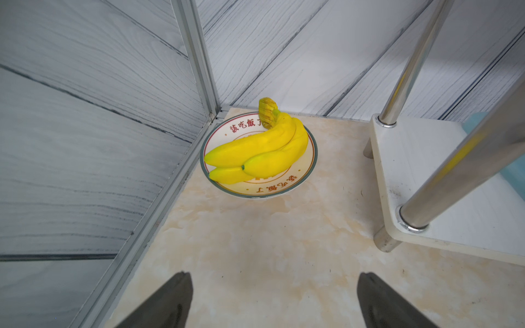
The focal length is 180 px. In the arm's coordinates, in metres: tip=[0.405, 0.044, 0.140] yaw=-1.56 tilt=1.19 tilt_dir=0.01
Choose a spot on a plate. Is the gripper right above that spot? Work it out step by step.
Plate: at (309, 167)
Going straight down, the gripper lands at: (269, 313)
Error right in the picture ≈ 0.065 m
Error up in the picture ≈ 0.170 m
Picture right, in the arm's axes = (cos(yaw), sin(yaw)) = (cos(-1.56), sin(-1.56)) = (0.011, -1.000)
Picture up, in the arm's axes = (-sin(yaw), cos(yaw)) = (1.000, 0.011)
Move = error right · picture right + error up · picture up = 0.065 · (0.011, -1.000) + 0.170 · (1.000, 0.011) = (0.171, -0.063) m
Goal = tip + move = (0.405, 0.044) + (0.171, -0.063) = (0.576, -0.019) m
Length of the move = √(0.171² + (-0.063)²) = 0.182 m
Lined up (within 0.02 m)? 0.182 ≥ 0.02, so no
